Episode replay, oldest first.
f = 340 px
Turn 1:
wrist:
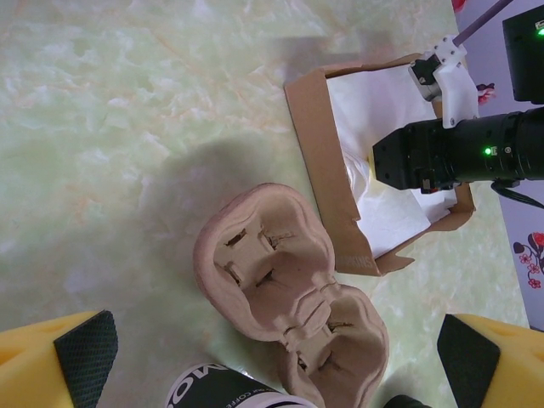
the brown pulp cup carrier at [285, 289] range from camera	27.6 centimeters
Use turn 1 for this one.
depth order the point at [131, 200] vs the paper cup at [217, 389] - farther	The point at [131, 200]
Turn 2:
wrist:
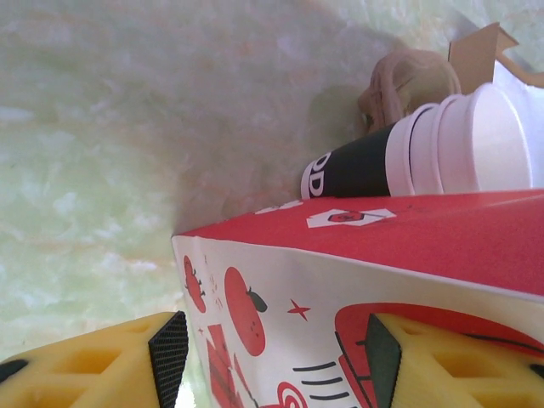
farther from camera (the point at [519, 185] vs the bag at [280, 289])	The point at [519, 185]
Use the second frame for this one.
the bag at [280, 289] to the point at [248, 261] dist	2.2 centimeters
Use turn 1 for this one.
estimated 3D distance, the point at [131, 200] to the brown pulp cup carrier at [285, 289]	14.1 centimeters
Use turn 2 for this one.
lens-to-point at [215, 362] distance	21.7 centimeters
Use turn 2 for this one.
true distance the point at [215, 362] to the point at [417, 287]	17.5 centimeters
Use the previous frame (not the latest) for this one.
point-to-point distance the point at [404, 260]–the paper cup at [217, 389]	22.4 centimeters
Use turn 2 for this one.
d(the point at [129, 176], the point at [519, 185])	24.0 centimeters
